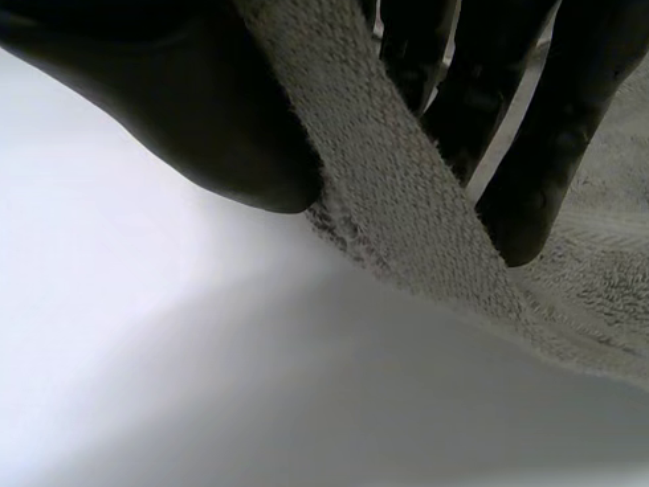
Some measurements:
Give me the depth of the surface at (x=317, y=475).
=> about 7.0 in
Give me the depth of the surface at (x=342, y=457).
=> about 7.2 in
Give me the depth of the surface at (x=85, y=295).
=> about 8.0 in
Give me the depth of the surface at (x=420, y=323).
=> about 8.5 in
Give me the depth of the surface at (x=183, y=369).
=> about 7.6 in
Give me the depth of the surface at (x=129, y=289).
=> about 8.2 in
